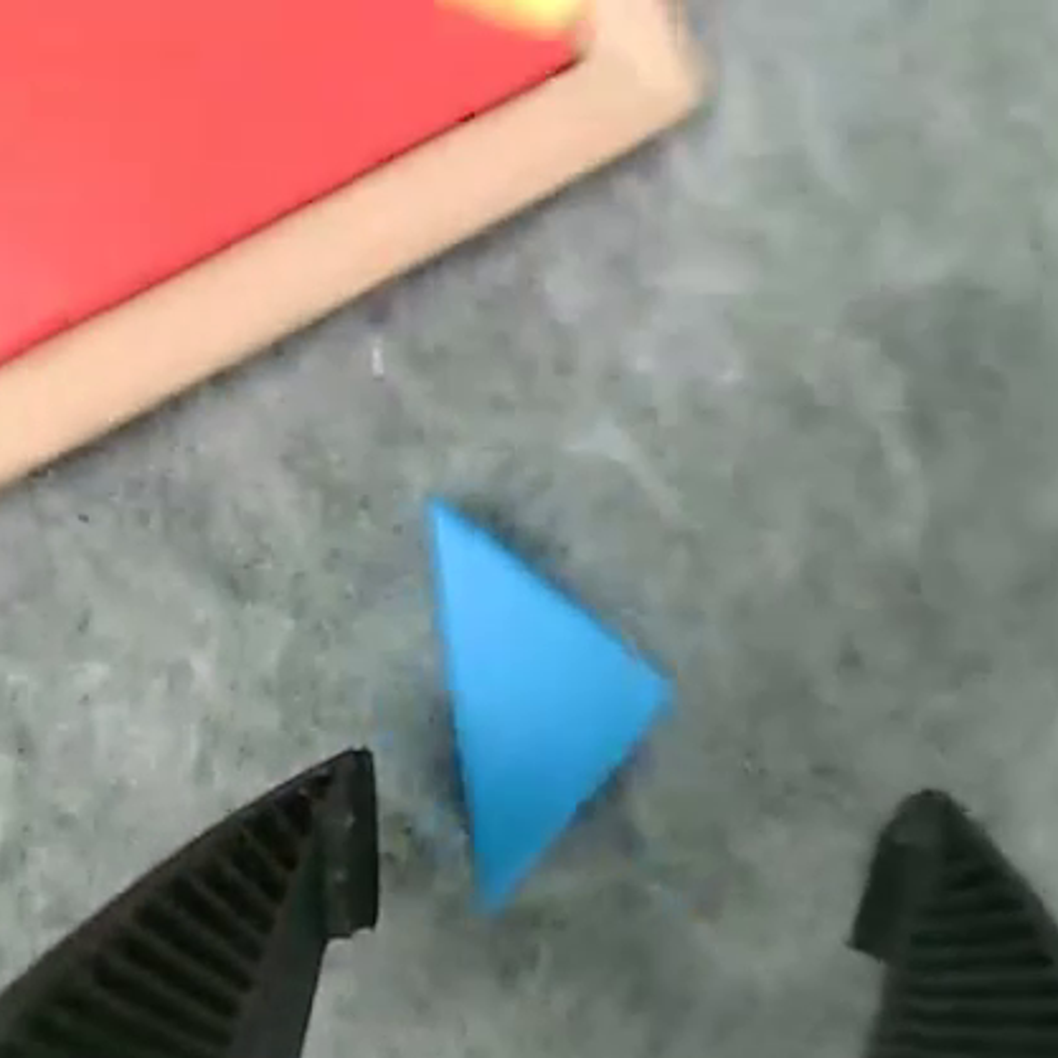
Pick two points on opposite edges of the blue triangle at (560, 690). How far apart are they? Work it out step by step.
Physical size ~ 2.5 cm
Edges: (453, 705), (662, 677)
Size in the image = sqrt((662 - 453)**2 + (705 - 677)**2) = 211 px
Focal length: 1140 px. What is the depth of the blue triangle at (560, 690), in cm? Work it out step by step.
Depth = focal length * physical size / size in the image = 1140 * 2.5 / 211 = 13.5 cm
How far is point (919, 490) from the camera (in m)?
0.144
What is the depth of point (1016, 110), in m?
0.141
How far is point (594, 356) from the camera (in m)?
0.136
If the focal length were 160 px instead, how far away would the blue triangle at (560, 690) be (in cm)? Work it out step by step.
Depth = focal length * physical size / size in the image = 160 * 2.5 / 211 = 1.9 cm
